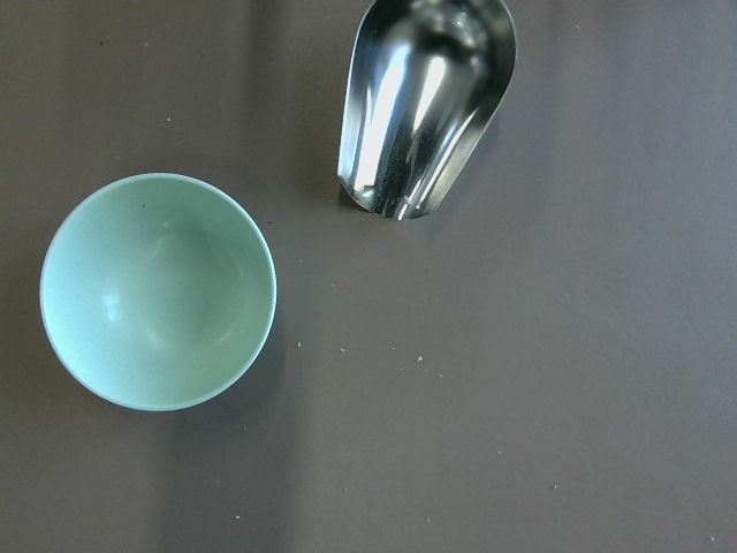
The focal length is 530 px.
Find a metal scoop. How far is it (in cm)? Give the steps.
Pixel: (433, 60)
Endpoints: (347, 95), (492, 116)
Span in pixels = sqrt((492 - 347)^2 + (116 - 95)^2) = 147 px
Physical span ≈ 9.0 cm
Distance from the camera = focal length * physical span / span in pixels = 530 * 9.0 / 147 = 32.4 cm
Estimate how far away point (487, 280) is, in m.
0.35
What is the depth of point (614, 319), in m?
0.35
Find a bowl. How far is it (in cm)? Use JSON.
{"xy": [157, 293], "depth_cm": 35.3}
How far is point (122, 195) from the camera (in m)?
0.31
